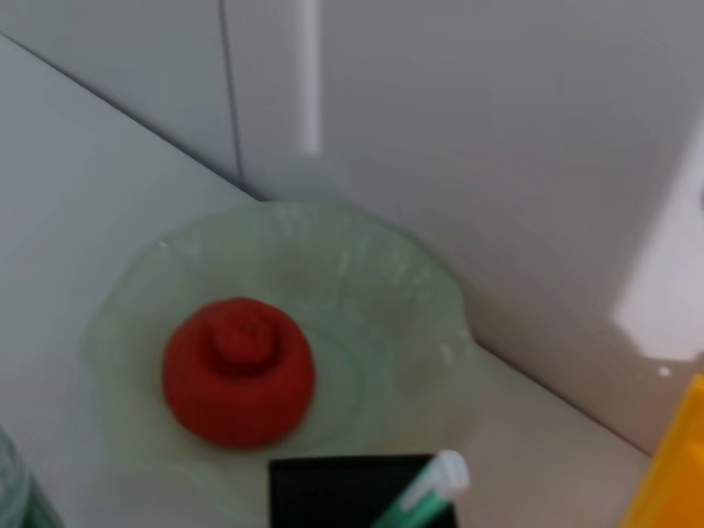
[request] Let me know the depth of pixel (175, 244). Report lengths in m.
[reply] 0.427 m
[request] distance from pixel (352, 54) to pixel (499, 90) in m?
[reply] 0.103 m
[request] How much is the distance from pixel (517, 414) to pixel (201, 17) in m?
[reply] 0.344 m
[request] Let me know the depth of pixel (352, 54). Report lengths in m.
[reply] 0.397 m
[request] Need depth of pixel (245, 152) from the camera. Report lengths in m.
[reply] 0.526 m
[request] How much distance separates the camera from pixel (143, 398) in m?
[reply] 0.408 m
[request] Can you estimate how far pixel (143, 398) is from pixel (175, 244) in m?
[reply] 0.097 m
